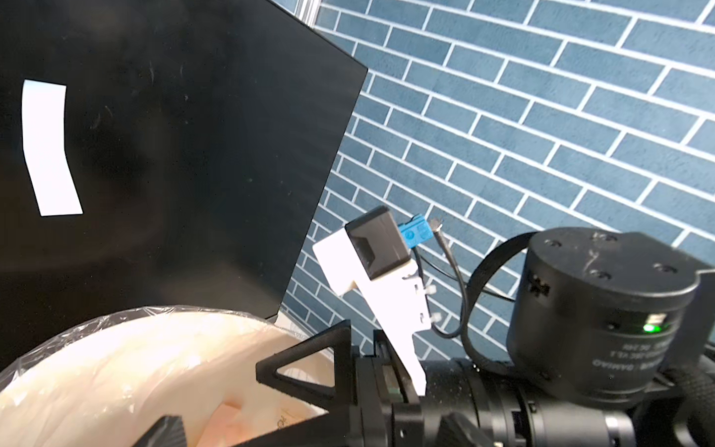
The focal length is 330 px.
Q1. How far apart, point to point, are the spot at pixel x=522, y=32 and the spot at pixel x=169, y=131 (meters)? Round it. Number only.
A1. 0.55

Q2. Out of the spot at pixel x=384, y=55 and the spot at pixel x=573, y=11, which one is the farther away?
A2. spot at pixel x=384, y=55

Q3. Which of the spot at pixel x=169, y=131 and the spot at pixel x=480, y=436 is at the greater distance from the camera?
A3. spot at pixel x=169, y=131

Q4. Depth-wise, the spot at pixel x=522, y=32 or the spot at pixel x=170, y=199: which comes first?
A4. spot at pixel x=170, y=199

